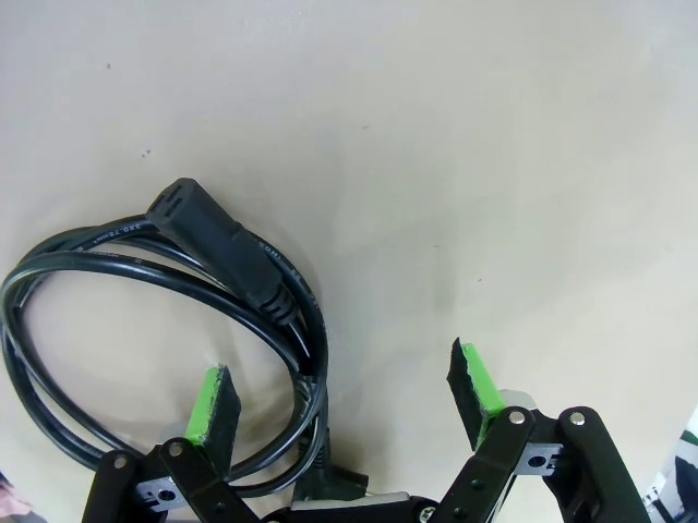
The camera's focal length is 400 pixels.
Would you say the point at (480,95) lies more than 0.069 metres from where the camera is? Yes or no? Yes.
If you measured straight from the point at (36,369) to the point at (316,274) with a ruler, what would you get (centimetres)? 15.1 centimetres.
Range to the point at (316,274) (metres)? 0.148 metres.
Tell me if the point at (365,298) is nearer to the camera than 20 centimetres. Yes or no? Yes.
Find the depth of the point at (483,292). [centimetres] 16.1 centimetres.
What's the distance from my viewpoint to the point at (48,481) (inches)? 7.4 inches.
